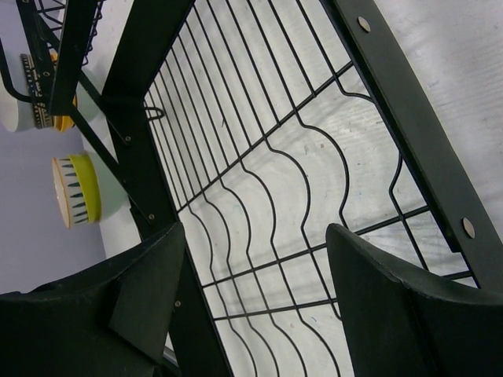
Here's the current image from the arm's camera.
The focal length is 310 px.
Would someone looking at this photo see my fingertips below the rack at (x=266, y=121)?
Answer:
Yes.
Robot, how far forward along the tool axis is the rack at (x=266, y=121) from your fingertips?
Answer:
135 mm.
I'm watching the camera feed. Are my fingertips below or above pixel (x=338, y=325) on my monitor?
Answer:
Above.
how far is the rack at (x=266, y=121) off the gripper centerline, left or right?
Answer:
8 mm right.
